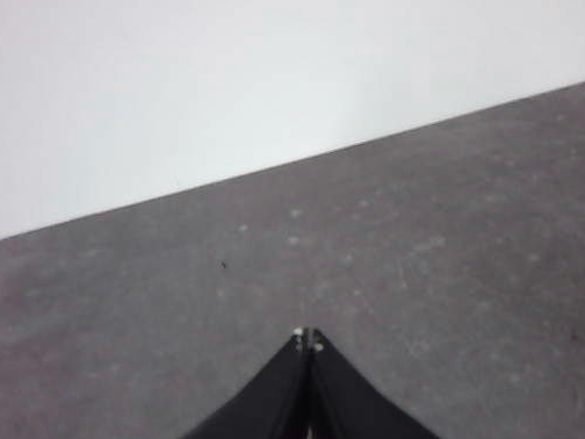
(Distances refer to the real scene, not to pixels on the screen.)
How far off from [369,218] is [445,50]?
13.77 inches

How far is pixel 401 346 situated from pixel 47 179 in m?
0.570

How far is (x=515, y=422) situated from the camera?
0.291m

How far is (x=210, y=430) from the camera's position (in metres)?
0.083

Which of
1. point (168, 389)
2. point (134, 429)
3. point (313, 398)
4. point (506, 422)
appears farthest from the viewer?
point (168, 389)

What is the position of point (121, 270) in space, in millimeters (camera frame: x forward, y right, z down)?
(580, -186, 55)

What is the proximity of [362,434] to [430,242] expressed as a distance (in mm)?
432

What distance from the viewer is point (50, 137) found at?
2.349 ft

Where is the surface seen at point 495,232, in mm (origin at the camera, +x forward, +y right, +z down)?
(486, 188, 12)

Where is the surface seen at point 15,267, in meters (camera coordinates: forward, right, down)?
(0.650, -0.335, 0.059)

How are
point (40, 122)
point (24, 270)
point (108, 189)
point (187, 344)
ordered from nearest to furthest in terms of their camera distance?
point (187, 344) → point (24, 270) → point (40, 122) → point (108, 189)

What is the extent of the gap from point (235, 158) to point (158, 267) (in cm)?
25.9

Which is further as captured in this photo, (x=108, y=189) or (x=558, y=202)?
(x=108, y=189)

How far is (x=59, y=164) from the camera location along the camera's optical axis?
0.732 meters

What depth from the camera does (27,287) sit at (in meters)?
0.592

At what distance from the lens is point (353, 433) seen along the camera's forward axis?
0.081 meters

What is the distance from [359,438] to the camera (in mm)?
80

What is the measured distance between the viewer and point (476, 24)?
768 mm

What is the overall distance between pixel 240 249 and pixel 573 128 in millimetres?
455

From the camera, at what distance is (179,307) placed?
0.484m

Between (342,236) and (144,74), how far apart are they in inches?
14.24

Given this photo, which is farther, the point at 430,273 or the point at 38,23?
the point at 38,23

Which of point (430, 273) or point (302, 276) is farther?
point (302, 276)
